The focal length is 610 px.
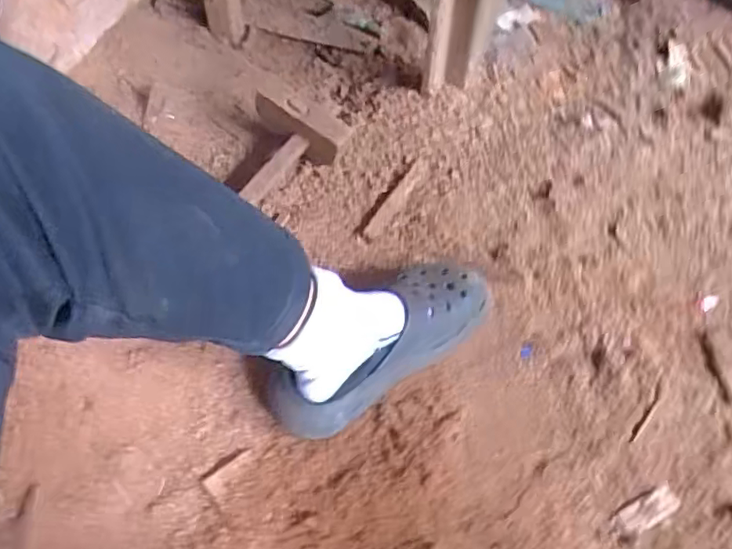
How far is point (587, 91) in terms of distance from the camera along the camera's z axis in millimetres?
936

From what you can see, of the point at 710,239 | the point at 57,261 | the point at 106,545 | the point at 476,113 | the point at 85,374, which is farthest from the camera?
the point at 476,113

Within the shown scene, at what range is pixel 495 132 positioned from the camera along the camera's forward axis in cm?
87.1

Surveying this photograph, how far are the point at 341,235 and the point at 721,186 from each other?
510mm

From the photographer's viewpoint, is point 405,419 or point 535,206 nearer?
point 405,419

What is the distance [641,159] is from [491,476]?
0.502m

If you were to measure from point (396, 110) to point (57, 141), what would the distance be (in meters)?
0.639

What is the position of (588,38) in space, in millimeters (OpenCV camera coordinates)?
(367, -389, 1010)

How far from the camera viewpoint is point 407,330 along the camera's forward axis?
586 mm

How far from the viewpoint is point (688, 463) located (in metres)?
0.619

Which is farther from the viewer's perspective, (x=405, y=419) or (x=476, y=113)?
(x=476, y=113)

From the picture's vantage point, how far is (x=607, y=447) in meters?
0.619

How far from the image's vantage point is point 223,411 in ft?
2.030

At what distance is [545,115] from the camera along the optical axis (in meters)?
0.887

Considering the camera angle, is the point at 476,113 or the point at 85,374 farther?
the point at 476,113

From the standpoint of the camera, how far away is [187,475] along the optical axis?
22.94 inches

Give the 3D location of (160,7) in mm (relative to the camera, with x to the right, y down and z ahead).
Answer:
(-340, -441, 1016)

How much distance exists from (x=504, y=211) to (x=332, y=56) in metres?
0.401

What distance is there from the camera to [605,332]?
694 mm

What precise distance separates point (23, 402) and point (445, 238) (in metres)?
0.495

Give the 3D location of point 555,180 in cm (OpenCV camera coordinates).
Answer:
(25.1, -12.4, 81.3)

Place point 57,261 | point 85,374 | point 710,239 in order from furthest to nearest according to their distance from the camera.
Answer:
point 710,239 > point 85,374 > point 57,261

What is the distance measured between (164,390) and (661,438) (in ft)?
1.682
